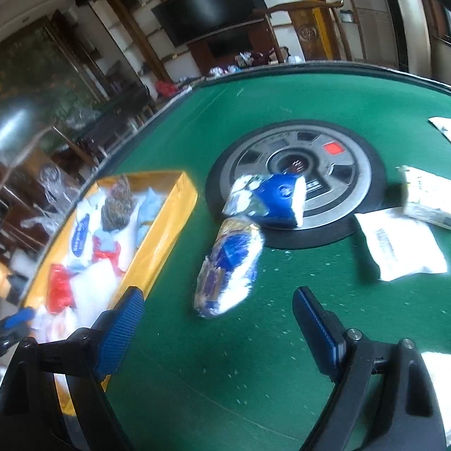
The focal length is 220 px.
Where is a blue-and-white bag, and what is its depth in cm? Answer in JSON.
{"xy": [228, 272], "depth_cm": 16.2}
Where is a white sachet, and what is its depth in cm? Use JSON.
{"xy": [399, 244], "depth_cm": 13.3}
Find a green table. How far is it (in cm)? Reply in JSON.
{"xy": [200, 380], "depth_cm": 14.7}
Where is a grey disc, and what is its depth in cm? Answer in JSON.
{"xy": [347, 163], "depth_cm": 21.0}
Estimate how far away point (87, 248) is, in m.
0.271
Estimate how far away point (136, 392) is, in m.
0.155
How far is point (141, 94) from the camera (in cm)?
165.3
